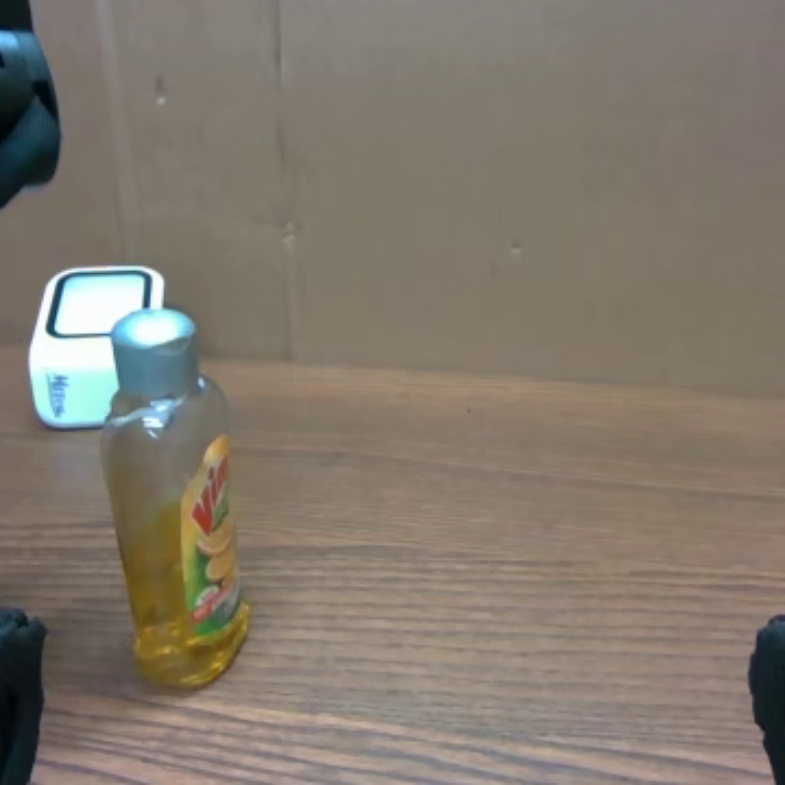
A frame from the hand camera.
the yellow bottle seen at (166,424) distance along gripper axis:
17 cm
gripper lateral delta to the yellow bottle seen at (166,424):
10 cm left
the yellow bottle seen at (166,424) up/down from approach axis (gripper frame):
5 cm down
